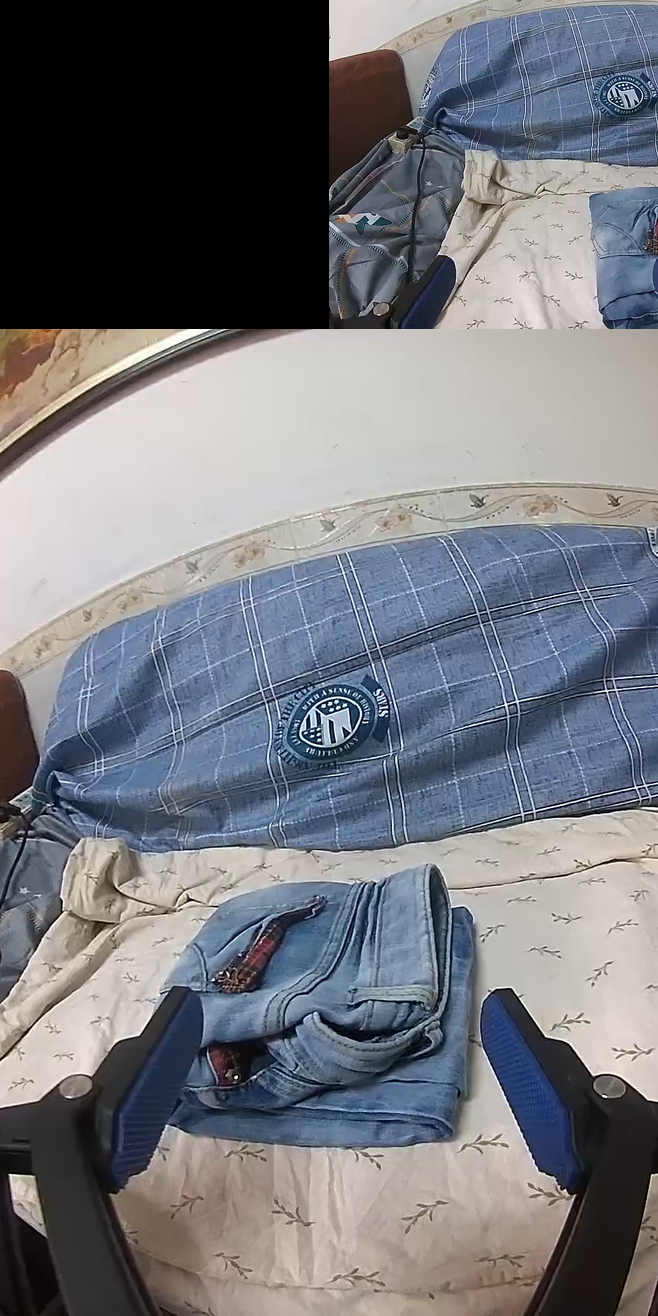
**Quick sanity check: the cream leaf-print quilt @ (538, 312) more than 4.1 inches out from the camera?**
yes

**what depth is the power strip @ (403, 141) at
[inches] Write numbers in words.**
twenty-five inches

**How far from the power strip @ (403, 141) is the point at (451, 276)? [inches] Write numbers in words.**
twenty-three inches

